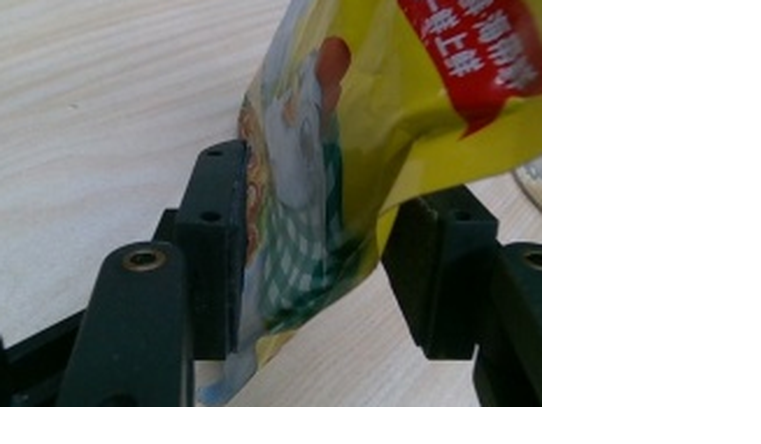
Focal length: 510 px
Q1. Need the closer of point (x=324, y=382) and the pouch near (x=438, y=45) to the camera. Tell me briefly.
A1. That would be the pouch near (x=438, y=45).

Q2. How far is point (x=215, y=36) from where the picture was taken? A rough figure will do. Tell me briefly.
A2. I'd say 23 centimetres.

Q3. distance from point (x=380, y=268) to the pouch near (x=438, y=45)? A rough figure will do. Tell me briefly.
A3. The distance is about 14 centimetres.

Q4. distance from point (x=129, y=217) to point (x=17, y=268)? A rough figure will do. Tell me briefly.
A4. They're about 4 centimetres apart.

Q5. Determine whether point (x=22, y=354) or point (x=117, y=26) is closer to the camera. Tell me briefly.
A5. That's point (x=22, y=354).

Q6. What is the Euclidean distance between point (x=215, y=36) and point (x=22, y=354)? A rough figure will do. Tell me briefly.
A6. Just about 20 centimetres.

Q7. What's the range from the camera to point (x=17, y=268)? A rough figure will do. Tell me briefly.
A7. I'd estimate 14 centimetres.

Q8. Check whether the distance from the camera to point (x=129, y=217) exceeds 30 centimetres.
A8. no

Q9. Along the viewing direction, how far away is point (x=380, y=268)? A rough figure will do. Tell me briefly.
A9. It's about 19 centimetres away.

